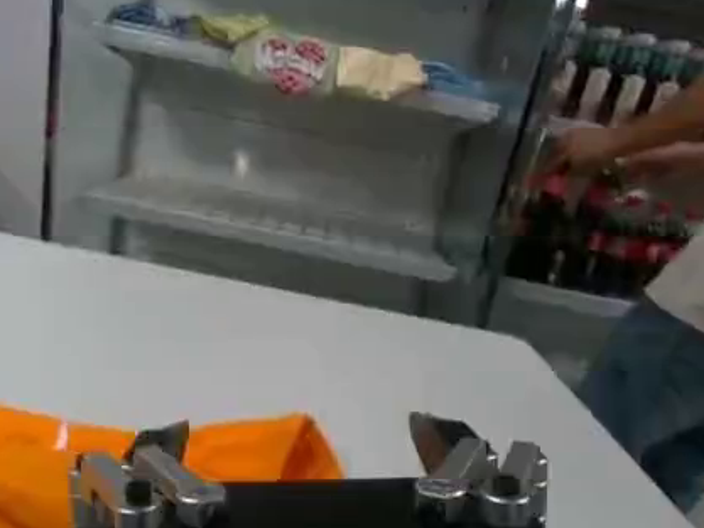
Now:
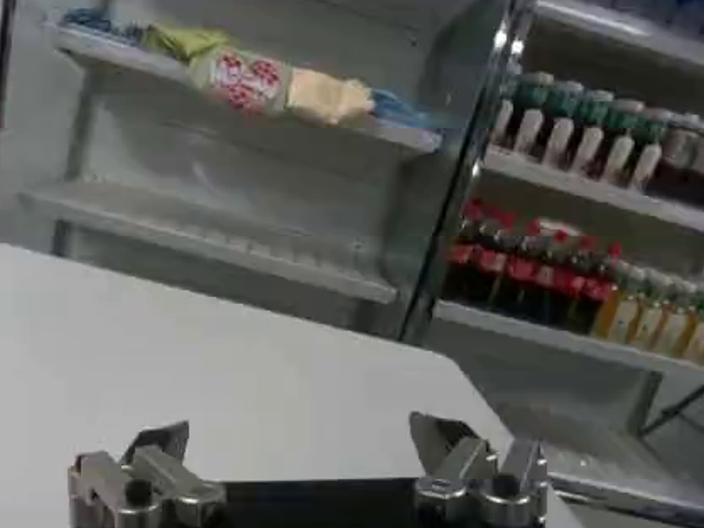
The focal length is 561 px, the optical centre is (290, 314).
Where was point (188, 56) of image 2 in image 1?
[232, 43]
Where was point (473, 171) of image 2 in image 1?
[537, 140]
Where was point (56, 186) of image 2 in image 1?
[110, 184]
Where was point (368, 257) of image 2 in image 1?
[425, 235]
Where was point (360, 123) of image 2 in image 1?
[412, 98]
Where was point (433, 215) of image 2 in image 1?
[493, 188]
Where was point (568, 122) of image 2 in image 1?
[638, 79]
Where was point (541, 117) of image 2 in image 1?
[608, 76]
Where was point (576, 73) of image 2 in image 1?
[646, 24]
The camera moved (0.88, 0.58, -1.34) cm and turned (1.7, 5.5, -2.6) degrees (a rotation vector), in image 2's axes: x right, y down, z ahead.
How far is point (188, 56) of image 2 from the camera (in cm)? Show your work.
Match in image 1: (232, 43)
Lens distortion: small
With the camera's turn undone = (232, 43) rotated by (-1.7, -5.5, 2.6) degrees = (190, 56)
Disparity in x = 190 - 188 = 2 px, too small to triangulate
Depth ≈ 118.7 cm
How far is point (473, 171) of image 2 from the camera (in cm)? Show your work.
Match in image 1: (537, 140)
Lens distortion: small
With the camera's turn undone = (537, 140) rotated by (-1.7, -5.5, 2.6) degrees = (480, 174)
Disparity in x = 480 - 473 = 7 px, too small to triangulate
Depth ≈ 115.3 cm
